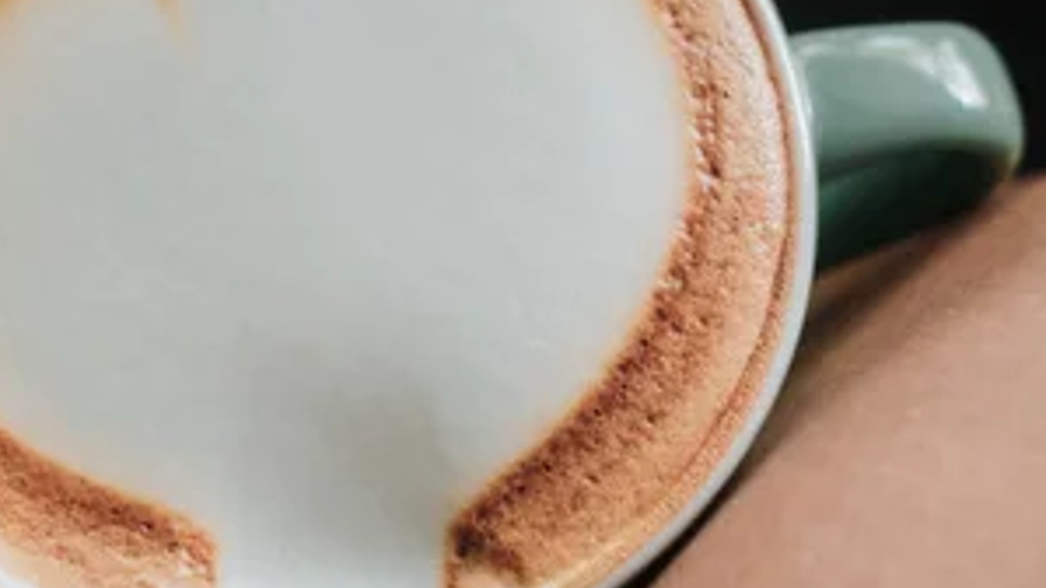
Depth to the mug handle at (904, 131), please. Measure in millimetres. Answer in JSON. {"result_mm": 259}
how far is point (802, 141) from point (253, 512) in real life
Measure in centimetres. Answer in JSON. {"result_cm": 6.2}
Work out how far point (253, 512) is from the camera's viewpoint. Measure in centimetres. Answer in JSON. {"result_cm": 23.7}
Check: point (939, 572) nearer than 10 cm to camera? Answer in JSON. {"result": false}
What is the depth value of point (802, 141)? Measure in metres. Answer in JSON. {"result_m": 0.254}
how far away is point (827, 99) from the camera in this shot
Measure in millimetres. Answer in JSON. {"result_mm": 259}
